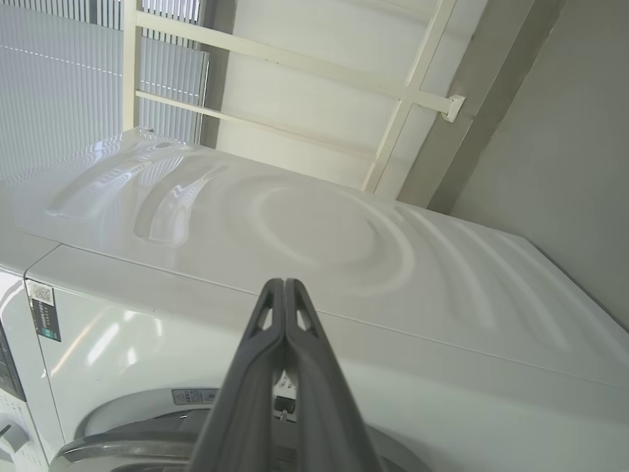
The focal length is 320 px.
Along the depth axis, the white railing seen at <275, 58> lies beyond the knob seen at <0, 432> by 0.48 meters.
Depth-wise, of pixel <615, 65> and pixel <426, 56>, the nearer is pixel <615, 65>.
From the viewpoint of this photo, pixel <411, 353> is 0.29 meters away.
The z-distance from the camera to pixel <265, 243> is 0.36 meters.
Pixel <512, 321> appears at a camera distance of 0.38 meters.
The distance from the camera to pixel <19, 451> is 0.37 meters.
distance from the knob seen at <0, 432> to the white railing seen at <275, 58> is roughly 0.89 meters
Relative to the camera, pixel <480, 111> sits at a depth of 0.85 meters.
